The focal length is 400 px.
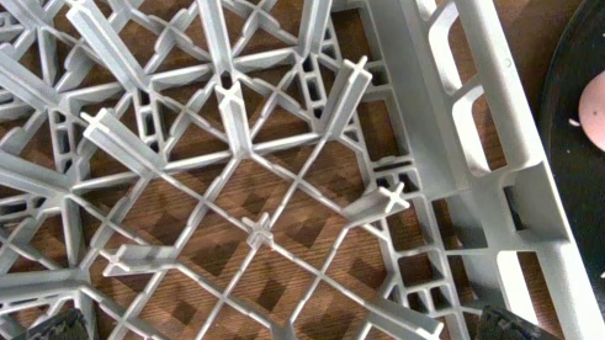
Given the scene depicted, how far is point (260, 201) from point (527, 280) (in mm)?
170

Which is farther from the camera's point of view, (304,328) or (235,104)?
(304,328)

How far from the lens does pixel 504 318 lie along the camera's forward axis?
0.281 ft

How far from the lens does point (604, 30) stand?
0.281 meters

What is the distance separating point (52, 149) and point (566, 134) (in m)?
0.321

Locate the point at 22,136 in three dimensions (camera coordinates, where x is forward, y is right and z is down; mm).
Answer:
(221, -160, -19)

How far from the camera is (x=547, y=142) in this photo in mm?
260

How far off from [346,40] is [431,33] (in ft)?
0.255

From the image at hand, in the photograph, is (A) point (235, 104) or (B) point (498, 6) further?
(B) point (498, 6)

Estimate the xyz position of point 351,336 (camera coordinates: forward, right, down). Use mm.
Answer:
(230, 28, 97)

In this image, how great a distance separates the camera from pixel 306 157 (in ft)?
0.806

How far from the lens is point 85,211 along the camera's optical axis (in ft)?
0.746

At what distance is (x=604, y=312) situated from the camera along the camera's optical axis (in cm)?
24.1

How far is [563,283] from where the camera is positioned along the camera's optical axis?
145mm

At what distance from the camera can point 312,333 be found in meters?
0.228

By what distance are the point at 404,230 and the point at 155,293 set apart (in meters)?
0.152

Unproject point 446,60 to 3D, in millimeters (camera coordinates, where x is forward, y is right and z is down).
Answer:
(201, 70, -53)

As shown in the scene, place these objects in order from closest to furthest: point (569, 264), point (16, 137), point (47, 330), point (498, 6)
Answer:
point (47, 330)
point (569, 264)
point (16, 137)
point (498, 6)

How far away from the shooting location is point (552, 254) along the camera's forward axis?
14.8cm

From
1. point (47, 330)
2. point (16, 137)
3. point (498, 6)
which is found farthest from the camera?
point (498, 6)

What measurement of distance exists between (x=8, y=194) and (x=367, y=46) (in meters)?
0.237

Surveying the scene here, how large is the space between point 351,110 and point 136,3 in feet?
0.530

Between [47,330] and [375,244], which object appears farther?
[375,244]
